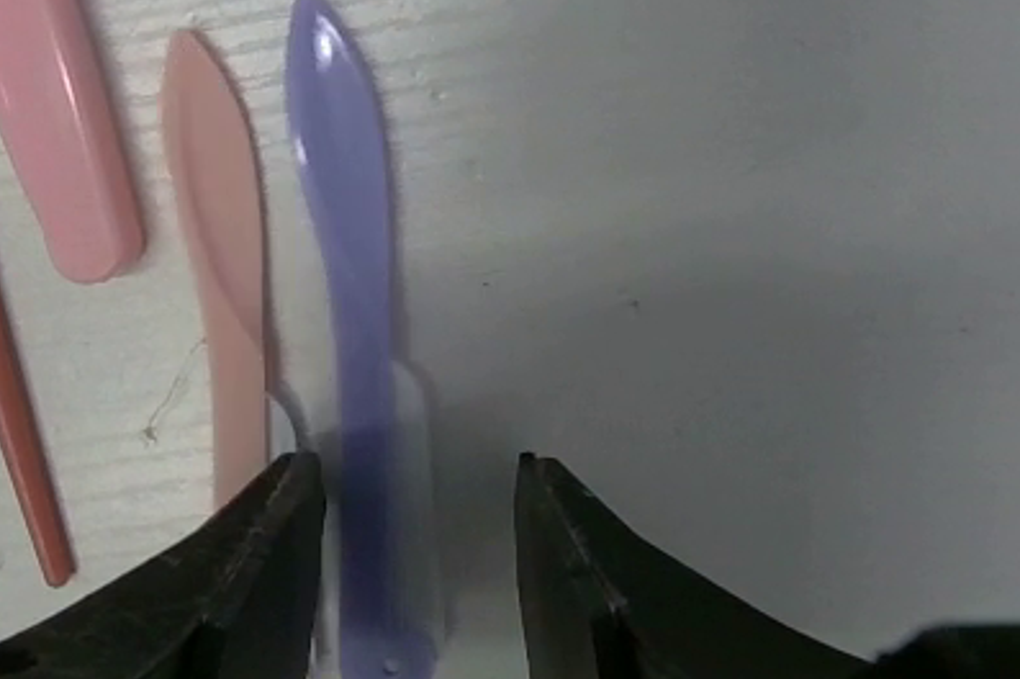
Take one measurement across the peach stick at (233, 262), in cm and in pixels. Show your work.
Actual span ≈ 1.1 cm
Edge pixels: (193, 268), (264, 258)
Apparent span = √((264 − 193)² + (268 − 258)²) = 72 px
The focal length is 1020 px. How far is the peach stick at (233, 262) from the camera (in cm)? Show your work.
Distance = focal length × actual span ÷ apparent span = 1020 × 1.1 ÷ 72 = 15.6 cm
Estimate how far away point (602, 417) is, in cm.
14.8
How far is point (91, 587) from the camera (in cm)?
16.3
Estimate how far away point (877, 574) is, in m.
0.15
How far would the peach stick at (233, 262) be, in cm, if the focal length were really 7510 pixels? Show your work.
Distance = focal length × actual span ÷ apparent span = 7510 × 1.1 ÷ 72 = 114.7 cm
